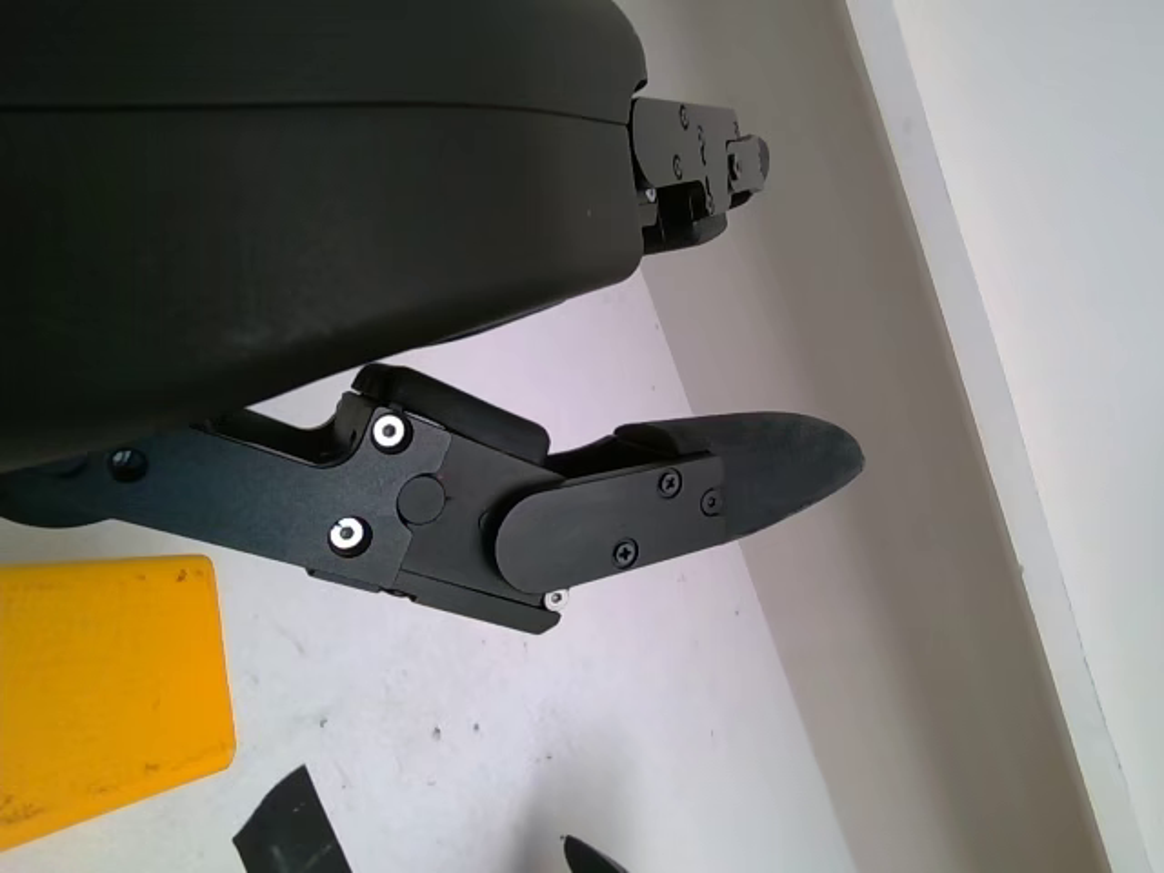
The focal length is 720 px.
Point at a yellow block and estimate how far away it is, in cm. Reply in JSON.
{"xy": [102, 692], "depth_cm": 13.1}
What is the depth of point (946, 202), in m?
0.54
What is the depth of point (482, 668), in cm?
31.4
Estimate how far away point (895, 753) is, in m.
0.68
